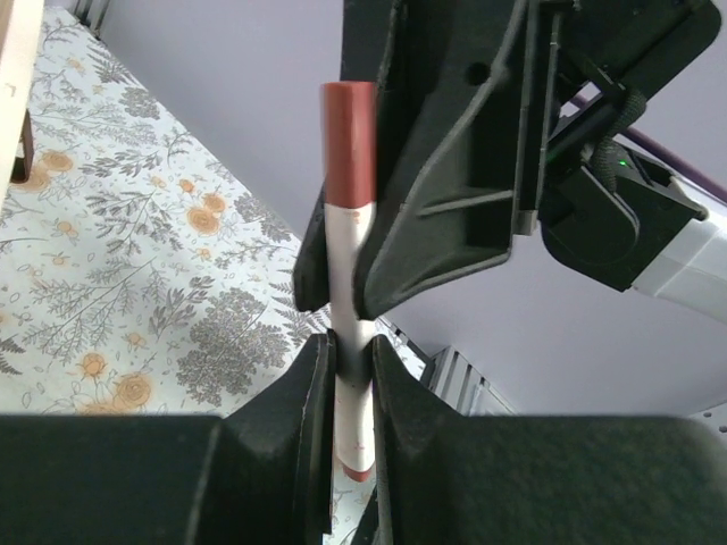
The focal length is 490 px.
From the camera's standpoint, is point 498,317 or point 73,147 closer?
point 73,147

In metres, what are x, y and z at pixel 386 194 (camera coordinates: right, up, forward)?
(0.006, 0.021, 0.133)

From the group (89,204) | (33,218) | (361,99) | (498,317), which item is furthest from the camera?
(498,317)

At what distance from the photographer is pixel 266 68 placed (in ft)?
2.212

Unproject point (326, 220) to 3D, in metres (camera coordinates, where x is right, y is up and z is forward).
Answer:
(-0.010, 0.014, 0.134)

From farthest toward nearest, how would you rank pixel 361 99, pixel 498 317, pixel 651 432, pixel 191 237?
pixel 498 317
pixel 191 237
pixel 361 99
pixel 651 432

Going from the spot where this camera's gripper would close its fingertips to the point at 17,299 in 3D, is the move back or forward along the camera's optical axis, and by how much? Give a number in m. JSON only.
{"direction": "forward", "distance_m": 0.245}

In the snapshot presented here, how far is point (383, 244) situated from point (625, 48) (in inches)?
6.61

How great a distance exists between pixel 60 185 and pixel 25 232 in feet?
0.244

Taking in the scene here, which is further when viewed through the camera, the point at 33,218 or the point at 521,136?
the point at 33,218

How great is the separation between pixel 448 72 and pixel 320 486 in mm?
118

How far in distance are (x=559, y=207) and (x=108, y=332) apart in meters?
0.382

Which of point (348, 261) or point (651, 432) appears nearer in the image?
point (651, 432)

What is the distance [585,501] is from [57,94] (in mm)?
678

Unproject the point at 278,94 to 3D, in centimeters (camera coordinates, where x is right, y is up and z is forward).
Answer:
(-11.9, 24.9, 68.5)

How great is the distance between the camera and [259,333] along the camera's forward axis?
1.771 feet

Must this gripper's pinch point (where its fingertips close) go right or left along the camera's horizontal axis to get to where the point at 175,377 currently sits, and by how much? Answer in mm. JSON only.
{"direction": "left", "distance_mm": 168}

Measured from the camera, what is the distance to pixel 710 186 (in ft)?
0.959

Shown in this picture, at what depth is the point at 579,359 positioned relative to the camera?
28.28 inches

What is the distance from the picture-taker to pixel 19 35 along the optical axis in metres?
0.252

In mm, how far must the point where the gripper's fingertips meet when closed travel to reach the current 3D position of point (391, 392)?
55

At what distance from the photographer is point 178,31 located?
0.691m

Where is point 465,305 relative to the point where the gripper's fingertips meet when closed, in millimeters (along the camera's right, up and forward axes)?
(157, -31, 592)

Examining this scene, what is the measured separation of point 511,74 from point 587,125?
0.099m

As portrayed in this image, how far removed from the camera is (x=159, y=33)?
0.700 metres

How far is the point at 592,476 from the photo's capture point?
1.24 inches

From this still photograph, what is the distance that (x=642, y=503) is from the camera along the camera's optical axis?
0.030 metres
